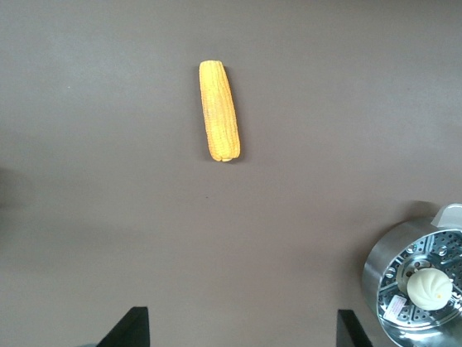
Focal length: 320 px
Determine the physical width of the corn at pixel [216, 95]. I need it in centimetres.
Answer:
4.7 cm
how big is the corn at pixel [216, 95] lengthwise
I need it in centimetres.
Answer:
15.3 cm
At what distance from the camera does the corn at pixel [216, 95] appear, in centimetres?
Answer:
48.5 cm
